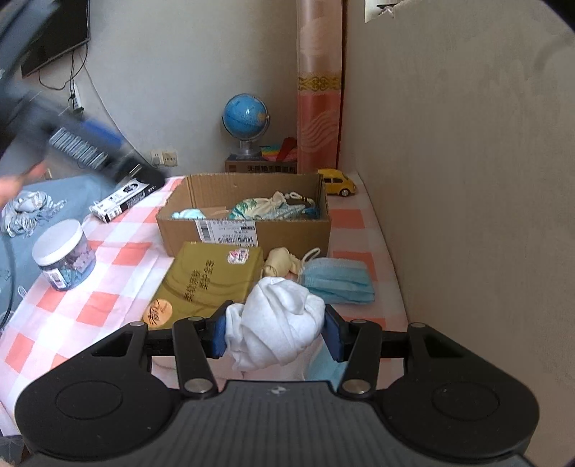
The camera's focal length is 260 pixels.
Looking at the box seen at (248, 226) and the white rolled cloth seen at (280, 322), what sits nearer the lens is the white rolled cloth.
Between the white-lidded jar seen at (64, 254) and the black-and-white carton seen at (122, 197), the one more in the foreground is the white-lidded jar.
The globe seen at (246, 117) sits 1.06 m from the camera.
The cream pouch seen at (282, 262) is at a depth of 0.33 m.
The distance between the lens and the gold tissue pack seen at (211, 283) is 0.25 m.
